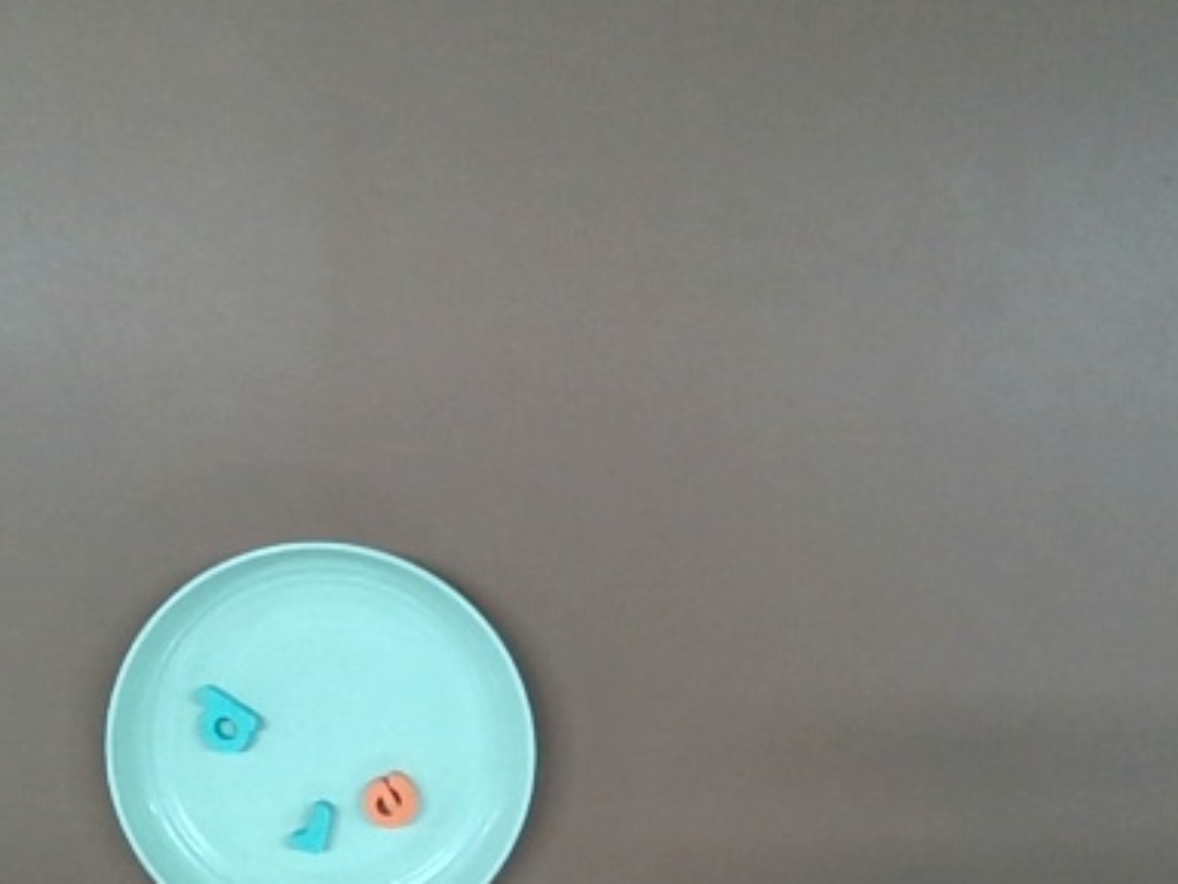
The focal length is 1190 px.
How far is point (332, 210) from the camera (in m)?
0.538
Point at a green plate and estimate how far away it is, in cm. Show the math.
Pixel: (372, 670)
Edges: (108, 752), (535, 752)
Span in the image = 535 - 108 = 427 px
Physical span ≈ 19.9 cm
Depth = focal length · physical span / span in the image = 1190 · 19.9 / 427 = 55.5 cm
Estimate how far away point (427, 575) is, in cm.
53.6
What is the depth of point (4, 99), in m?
0.534
